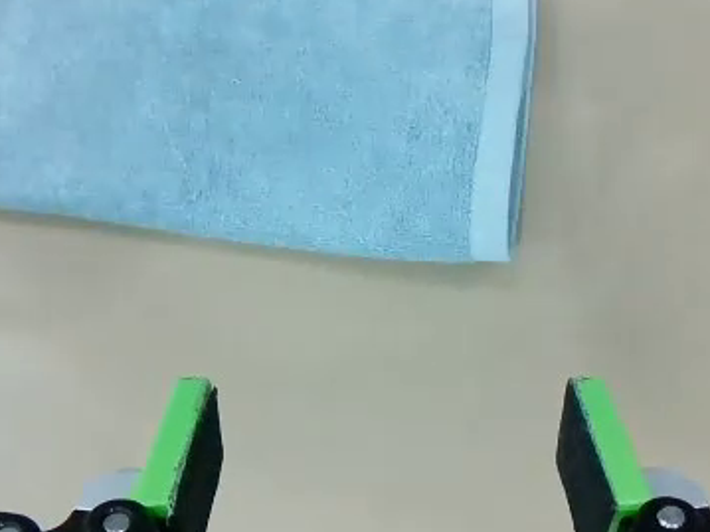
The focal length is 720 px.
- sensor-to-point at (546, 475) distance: 370 mm
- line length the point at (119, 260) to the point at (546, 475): 272 mm
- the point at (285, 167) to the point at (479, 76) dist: 112 mm
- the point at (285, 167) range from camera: 378 mm
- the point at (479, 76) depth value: 347 mm
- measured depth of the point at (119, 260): 410 mm
